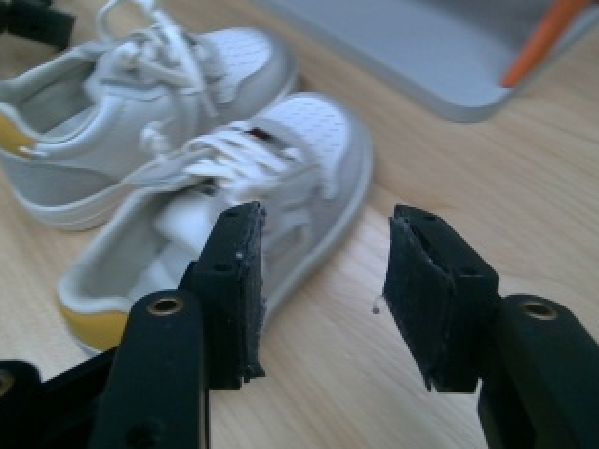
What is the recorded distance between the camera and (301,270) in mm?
183

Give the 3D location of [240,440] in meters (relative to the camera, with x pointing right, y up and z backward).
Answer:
(-0.023, -0.084, -0.163)

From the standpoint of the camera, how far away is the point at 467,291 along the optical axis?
2.93 inches

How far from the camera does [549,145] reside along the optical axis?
0.23m

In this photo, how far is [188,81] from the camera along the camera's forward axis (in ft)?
0.62

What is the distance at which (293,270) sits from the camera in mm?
180

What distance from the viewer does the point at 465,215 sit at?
209 millimetres

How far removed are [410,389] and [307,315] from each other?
52 millimetres

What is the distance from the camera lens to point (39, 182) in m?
0.18

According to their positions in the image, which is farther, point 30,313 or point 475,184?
point 475,184

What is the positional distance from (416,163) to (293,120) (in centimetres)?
7.4

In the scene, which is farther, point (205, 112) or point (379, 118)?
point (379, 118)

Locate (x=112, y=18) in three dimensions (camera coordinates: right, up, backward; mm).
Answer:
(-140, 154, -312)

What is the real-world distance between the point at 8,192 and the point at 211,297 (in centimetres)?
21.7

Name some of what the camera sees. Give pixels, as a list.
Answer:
- tongue (264,137)

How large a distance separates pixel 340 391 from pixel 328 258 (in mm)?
59

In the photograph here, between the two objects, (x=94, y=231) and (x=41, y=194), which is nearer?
(x=41, y=194)

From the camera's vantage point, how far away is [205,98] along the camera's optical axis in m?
0.19
